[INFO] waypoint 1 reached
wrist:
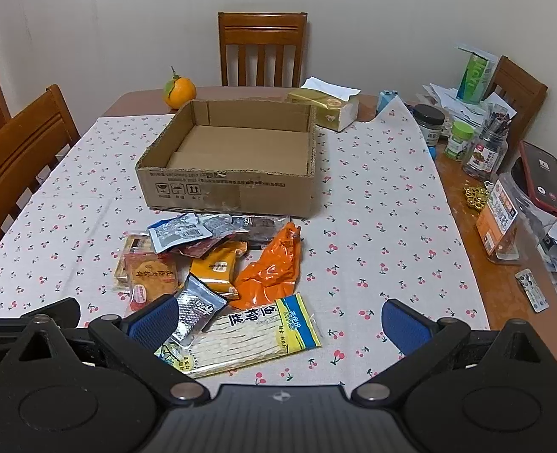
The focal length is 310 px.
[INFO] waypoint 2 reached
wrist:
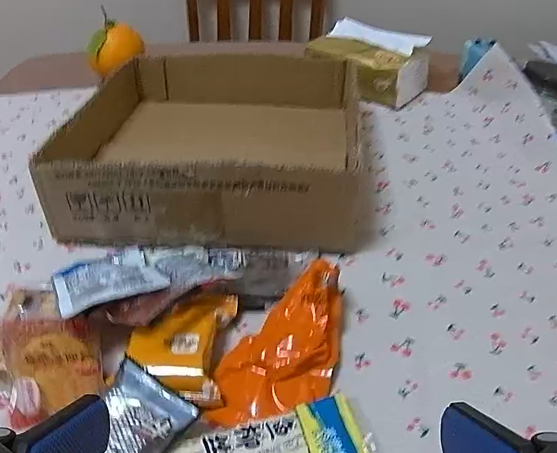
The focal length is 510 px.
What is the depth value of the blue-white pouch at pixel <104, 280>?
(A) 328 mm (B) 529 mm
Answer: A
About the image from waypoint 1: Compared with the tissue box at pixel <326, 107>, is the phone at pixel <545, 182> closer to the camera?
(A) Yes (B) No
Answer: A
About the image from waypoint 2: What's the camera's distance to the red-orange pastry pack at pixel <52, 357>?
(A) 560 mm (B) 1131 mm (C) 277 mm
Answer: C
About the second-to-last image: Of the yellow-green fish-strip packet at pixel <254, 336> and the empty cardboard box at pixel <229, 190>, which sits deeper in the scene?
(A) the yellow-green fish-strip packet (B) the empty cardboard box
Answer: B
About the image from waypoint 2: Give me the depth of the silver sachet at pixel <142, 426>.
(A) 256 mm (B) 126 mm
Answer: A
